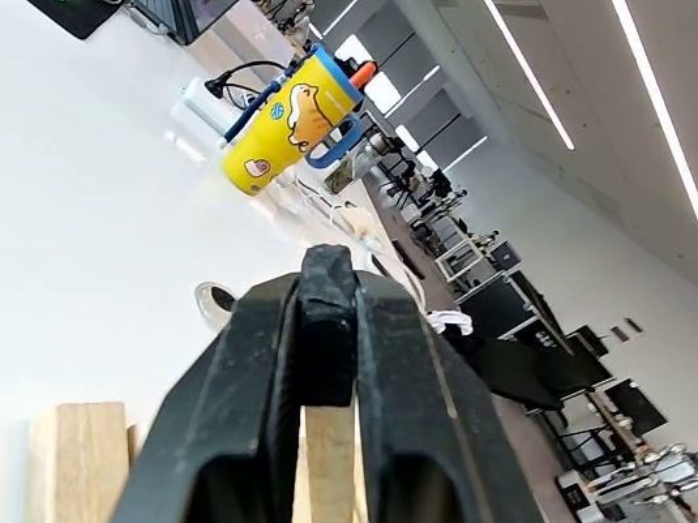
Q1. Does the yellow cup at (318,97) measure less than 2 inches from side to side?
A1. no

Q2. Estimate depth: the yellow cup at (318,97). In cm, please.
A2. about 49.6 centimeters

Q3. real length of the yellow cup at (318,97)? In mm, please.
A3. about 202 millimeters

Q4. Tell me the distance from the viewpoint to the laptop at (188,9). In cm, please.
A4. about 88.1 centimeters

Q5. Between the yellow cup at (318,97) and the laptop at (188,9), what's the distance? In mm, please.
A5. about 597 millimeters

